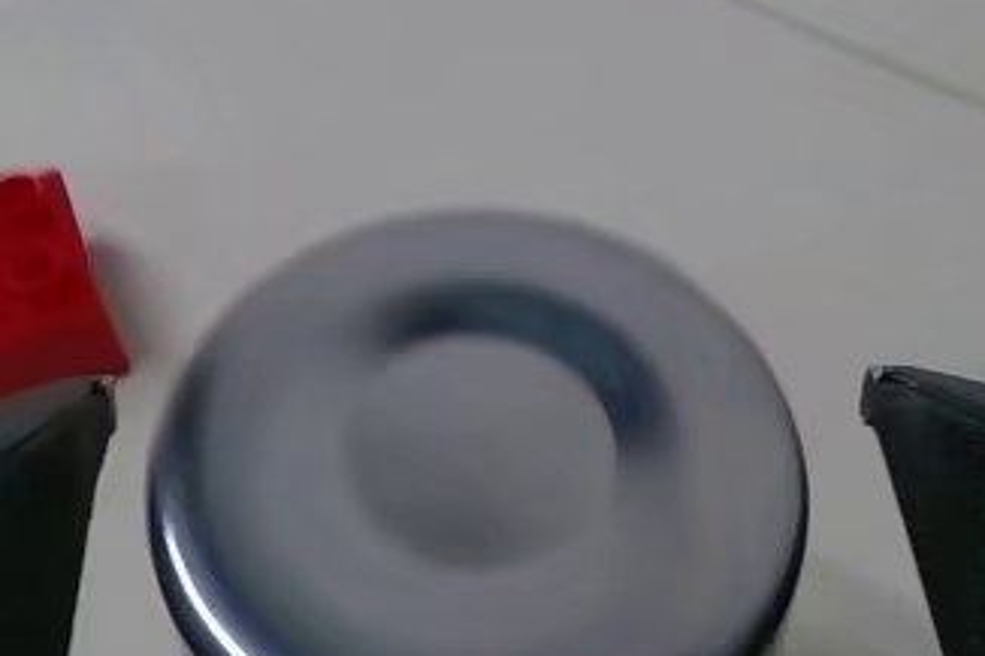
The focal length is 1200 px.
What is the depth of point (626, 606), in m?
0.081
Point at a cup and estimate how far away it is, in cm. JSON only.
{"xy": [478, 575], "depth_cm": 8.2}
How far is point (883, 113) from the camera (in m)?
0.217
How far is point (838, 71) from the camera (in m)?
0.225
